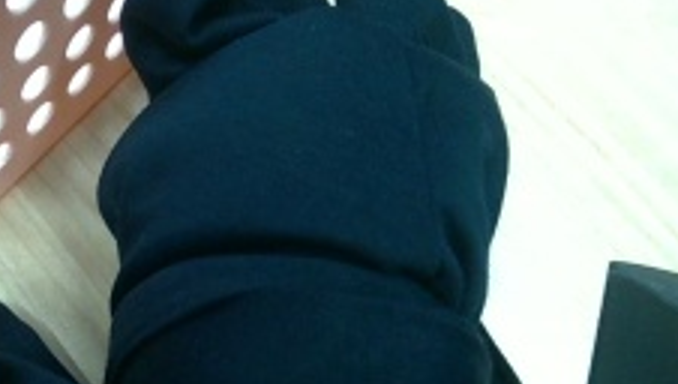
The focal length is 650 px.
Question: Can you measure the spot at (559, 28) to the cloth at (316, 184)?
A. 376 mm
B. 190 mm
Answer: B

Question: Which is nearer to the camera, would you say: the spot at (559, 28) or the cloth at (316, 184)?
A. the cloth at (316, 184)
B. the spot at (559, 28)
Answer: A

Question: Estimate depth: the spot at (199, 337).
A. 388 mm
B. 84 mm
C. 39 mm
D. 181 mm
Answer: B

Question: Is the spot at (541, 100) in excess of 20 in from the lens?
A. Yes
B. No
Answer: B

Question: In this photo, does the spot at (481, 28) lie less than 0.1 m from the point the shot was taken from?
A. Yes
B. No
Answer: B

